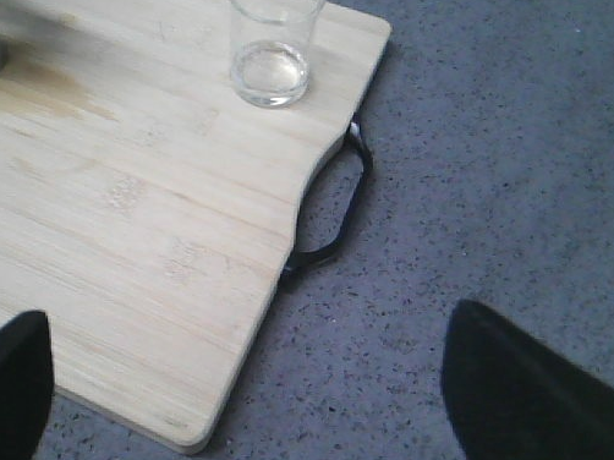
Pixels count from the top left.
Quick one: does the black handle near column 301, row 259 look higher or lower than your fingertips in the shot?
Higher.

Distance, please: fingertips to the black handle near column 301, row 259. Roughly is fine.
161 mm.

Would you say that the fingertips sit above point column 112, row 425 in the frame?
Yes.

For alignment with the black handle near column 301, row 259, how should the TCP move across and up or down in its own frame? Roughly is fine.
Right 23 mm / down 59 mm.

